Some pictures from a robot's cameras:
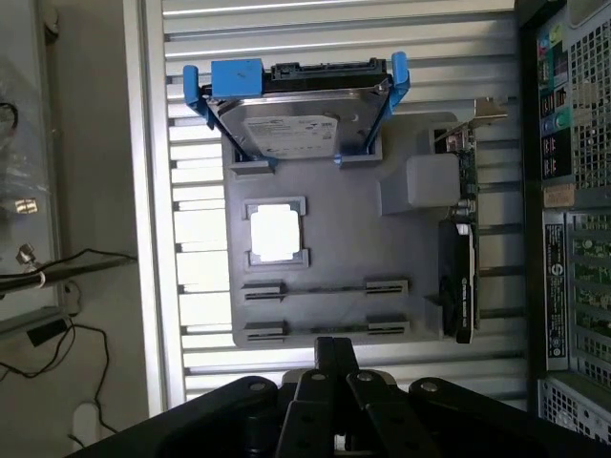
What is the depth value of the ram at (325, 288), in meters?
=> 0.345 meters
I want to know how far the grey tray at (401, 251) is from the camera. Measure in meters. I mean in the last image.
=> 0.343 meters
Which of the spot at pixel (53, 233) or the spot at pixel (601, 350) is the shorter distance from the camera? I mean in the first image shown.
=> The spot at pixel (601, 350)
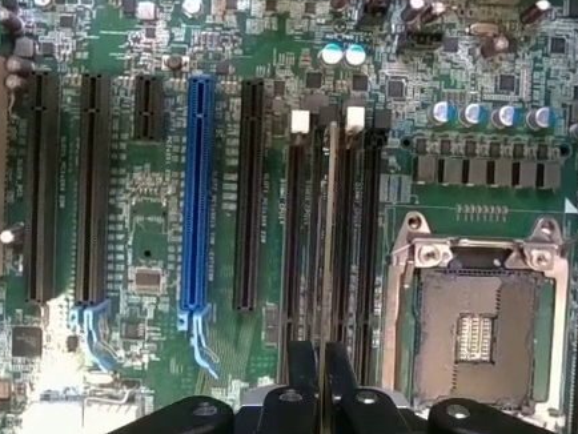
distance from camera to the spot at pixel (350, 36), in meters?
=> 0.209 meters
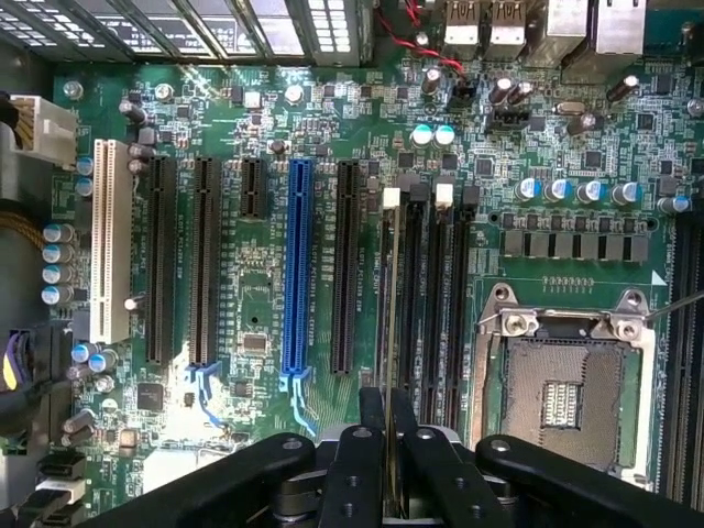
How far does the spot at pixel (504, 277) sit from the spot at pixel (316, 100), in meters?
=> 0.112 meters
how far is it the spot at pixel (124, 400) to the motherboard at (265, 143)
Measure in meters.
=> 0.134 meters
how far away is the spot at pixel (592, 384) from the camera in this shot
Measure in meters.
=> 0.184 meters
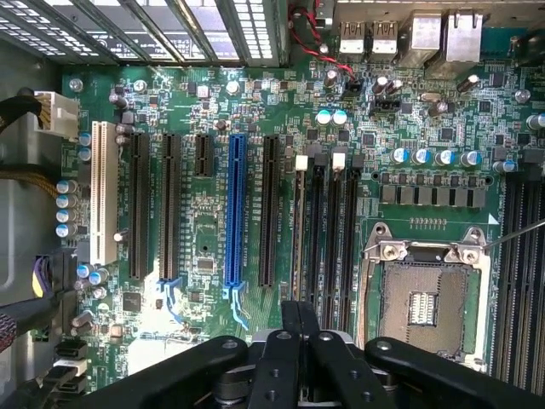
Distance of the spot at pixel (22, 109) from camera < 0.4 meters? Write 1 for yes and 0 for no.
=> 1
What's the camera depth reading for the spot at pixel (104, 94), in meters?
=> 0.210 meters
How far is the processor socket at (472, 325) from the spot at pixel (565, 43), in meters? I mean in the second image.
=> 0.122 meters
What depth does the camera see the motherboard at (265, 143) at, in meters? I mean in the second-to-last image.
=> 0.190 meters
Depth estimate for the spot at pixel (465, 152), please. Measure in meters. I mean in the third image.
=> 0.185 meters
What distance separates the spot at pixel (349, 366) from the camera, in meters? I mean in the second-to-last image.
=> 0.185 meters
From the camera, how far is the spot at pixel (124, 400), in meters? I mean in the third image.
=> 0.197 meters
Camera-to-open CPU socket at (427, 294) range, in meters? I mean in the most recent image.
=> 0.201 meters
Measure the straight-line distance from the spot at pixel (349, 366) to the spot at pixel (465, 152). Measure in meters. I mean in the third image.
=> 0.105 meters
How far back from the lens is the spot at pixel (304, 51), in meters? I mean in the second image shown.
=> 0.208 meters
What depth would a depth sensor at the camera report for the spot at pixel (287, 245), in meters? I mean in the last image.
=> 0.207 meters
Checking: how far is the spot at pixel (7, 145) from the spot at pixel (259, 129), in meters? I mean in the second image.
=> 0.100 meters
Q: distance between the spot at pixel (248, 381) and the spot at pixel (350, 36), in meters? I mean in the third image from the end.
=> 0.146 meters
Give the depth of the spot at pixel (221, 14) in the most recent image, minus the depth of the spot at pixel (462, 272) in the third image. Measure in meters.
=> -0.041 meters
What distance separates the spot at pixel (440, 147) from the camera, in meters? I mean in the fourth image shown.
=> 0.198 meters
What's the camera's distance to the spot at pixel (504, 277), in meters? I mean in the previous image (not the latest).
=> 0.186 meters
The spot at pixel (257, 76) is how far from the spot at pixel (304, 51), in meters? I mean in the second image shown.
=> 0.021 meters
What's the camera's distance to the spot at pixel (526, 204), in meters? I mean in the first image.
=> 0.330 meters
